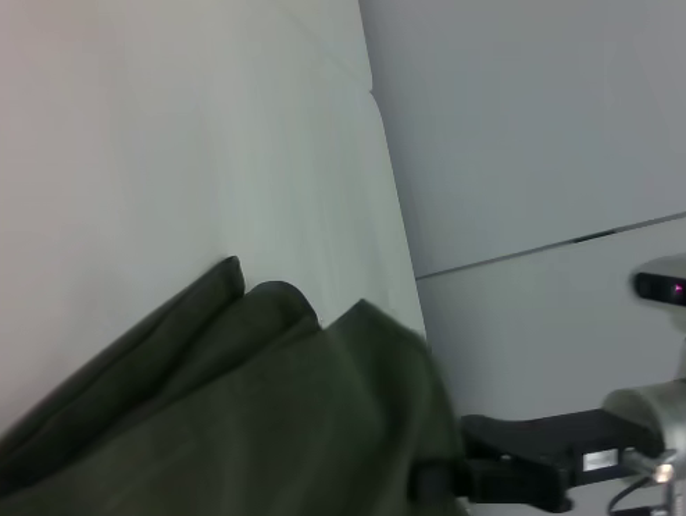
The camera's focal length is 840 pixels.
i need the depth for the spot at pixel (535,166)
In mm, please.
Looks like 882 mm.
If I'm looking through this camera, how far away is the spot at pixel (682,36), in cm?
83.9 cm.
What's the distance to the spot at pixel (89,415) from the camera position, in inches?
It's about 12.9 in away.
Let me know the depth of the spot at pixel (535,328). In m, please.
0.868 m from the camera.
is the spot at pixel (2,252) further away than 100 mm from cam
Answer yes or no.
Yes
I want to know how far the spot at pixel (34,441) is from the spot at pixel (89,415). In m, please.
Around 0.032 m.
